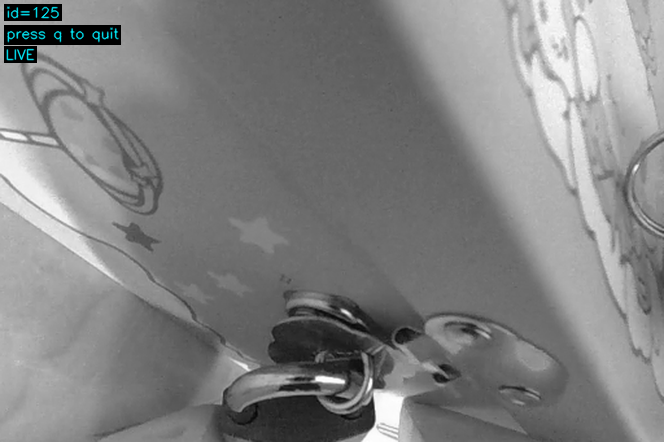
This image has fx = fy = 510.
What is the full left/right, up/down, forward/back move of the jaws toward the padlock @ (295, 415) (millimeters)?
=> Left by 3 mm, up by 11 mm, back by 8 mm.
